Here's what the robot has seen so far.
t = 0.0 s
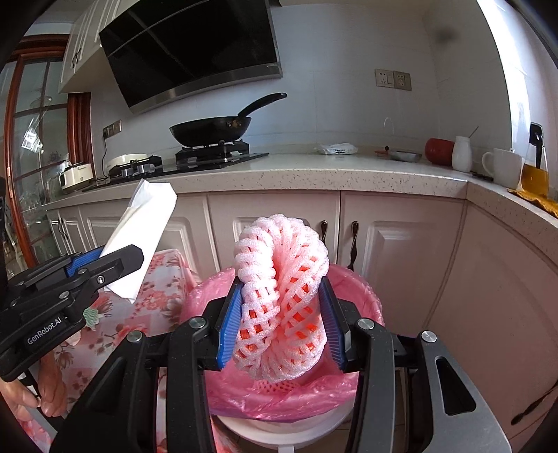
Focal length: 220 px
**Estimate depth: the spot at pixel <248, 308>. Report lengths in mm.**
The distance from the camera to the spot at pixel <248, 308> is 105 mm.

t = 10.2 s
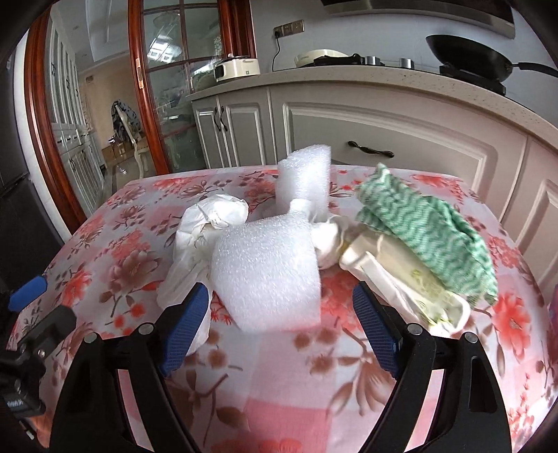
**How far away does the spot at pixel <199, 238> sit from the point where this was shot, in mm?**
From the look of it, the spot at pixel <199, 238> is 166 mm from the camera.

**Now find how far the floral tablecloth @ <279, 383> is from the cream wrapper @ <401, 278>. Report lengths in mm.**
Between the cream wrapper @ <401, 278> and the floral tablecloth @ <279, 383>, the distance is 106 mm.

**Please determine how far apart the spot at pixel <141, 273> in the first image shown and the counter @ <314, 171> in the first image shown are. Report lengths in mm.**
The distance from the spot at pixel <141, 273> in the first image shown to the counter @ <314, 171> in the first image shown is 319 mm.

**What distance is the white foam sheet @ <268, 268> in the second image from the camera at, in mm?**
The z-distance from the camera to the white foam sheet @ <268, 268> in the second image is 115 mm.

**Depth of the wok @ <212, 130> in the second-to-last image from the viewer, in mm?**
Seen from the camera, the wok @ <212, 130> in the second-to-last image lies at a depth of 611 mm.

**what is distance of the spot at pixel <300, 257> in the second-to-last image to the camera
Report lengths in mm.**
The spot at pixel <300, 257> in the second-to-last image appears at a camera distance of 114 mm.

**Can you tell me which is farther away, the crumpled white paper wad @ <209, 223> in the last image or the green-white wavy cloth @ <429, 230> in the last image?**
Between the crumpled white paper wad @ <209, 223> in the last image and the green-white wavy cloth @ <429, 230> in the last image, the one lying at greater depth is the crumpled white paper wad.

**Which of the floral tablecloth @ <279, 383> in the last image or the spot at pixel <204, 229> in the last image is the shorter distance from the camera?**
In the depth comparison of the floral tablecloth @ <279, 383> in the last image and the spot at pixel <204, 229> in the last image, the closer one is the floral tablecloth @ <279, 383> in the last image.

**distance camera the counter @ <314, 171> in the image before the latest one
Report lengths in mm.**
The range from the camera to the counter @ <314, 171> in the image before the latest one is 372 mm.

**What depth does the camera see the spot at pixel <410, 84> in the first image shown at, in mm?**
Seen from the camera, the spot at pixel <410, 84> in the first image shown lies at a depth of 672 mm.

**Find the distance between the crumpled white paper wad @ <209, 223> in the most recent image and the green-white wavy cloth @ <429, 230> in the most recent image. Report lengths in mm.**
The crumpled white paper wad @ <209, 223> in the most recent image and the green-white wavy cloth @ <429, 230> in the most recent image sit about 163 mm from each other.

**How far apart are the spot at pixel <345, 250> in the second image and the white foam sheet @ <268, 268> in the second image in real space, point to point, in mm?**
The Euclidean distance from the spot at pixel <345, 250> in the second image to the white foam sheet @ <268, 268> in the second image measures 71 mm.

